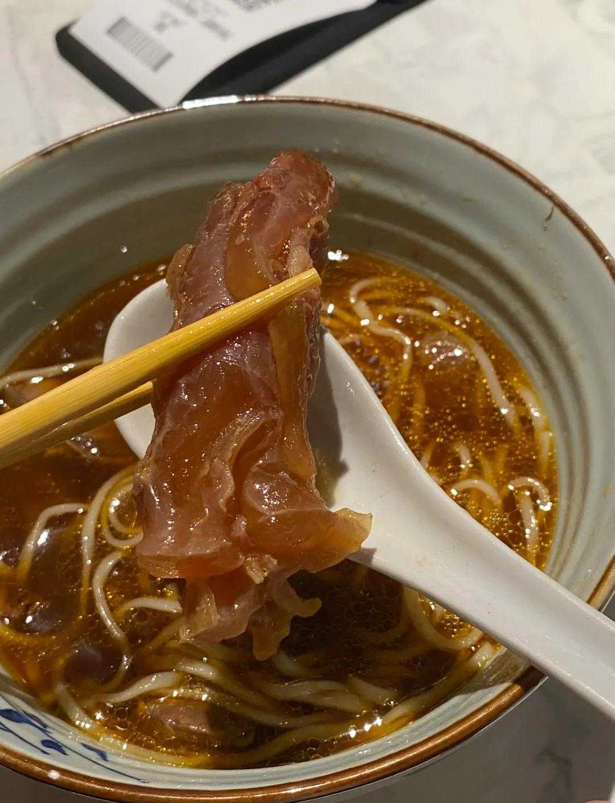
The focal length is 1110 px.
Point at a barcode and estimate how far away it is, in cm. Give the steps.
Position in the image: (139, 43)
Opposite edges: (113, 24), (164, 64)
Span in the image = √((164 - 113)² + (64 - 24)²) = 65 px
Real span ≈ 2.4 cm
Depth = focal length × real span / span in the image = 1110 × 2.4 / 65 = 41.0 cm
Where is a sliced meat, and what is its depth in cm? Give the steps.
Position in the image: (242, 420)
Opposite edges: (226, 636), (274, 159)
Span in the image = √((274 - 226)² + (636 - 159)²) = 479 px
Real span ≈ 10.2 cm
Depth = focal length × real span / span in the image = 1110 × 10.2 / 479 = 23.6 cm
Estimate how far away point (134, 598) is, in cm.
28.4
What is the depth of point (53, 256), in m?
0.311
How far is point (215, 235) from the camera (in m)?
0.256
